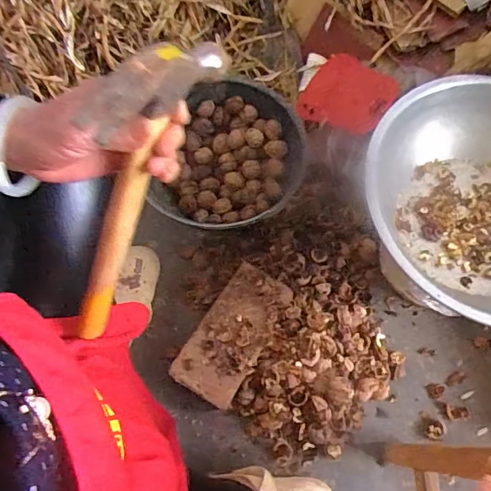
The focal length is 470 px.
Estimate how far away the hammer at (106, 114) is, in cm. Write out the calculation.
Edge pixels: (216, 43), (79, 338)
Physical size parallel to the image plane ≈ 29.3 cm
Size in the image = √((216 − 79)² + (338 − 43)²) = 325 px
Distance from the camera = focal length × physical size / size in the image = 470 × 29.3 / 325 = 42.4 cm
